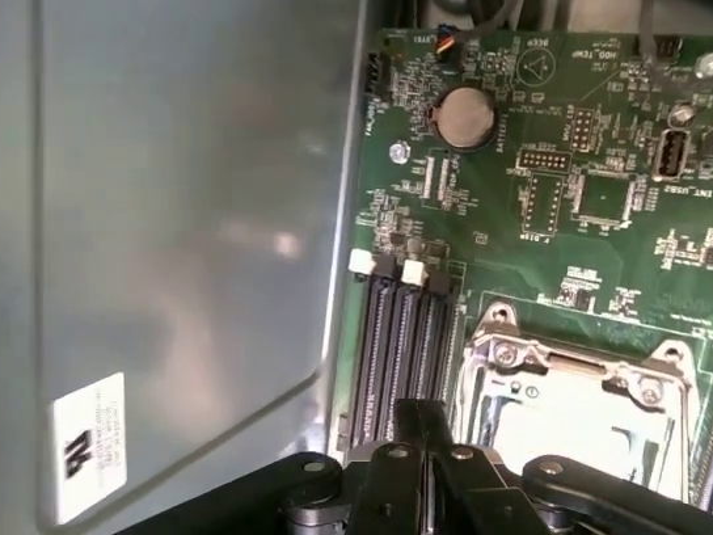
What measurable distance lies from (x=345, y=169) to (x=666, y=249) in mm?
112

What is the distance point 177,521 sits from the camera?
9.1 cm

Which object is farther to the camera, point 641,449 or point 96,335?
point 641,449

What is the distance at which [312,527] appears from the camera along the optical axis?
0.341ft

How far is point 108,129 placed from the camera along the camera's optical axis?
10.4 cm

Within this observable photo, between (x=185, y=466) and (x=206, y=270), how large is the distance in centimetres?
5.6

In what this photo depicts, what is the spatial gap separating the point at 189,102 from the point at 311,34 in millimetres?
56

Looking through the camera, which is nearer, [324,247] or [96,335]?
[96,335]

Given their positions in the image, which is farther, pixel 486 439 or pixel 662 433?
pixel 486 439

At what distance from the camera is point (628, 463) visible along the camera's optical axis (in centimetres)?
16.4

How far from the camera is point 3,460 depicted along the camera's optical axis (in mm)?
100

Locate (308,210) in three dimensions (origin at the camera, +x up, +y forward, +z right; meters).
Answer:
(0.020, 0.179, -0.016)

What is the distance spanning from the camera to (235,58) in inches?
5.16

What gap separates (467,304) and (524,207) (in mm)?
40

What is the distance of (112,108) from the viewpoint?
10.3cm

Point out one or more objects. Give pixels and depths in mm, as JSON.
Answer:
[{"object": "green board", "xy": [589, 188], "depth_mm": 164}]

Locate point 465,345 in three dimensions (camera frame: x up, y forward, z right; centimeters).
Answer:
(-2.8, 18.8, 4.0)

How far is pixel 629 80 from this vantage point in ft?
0.50
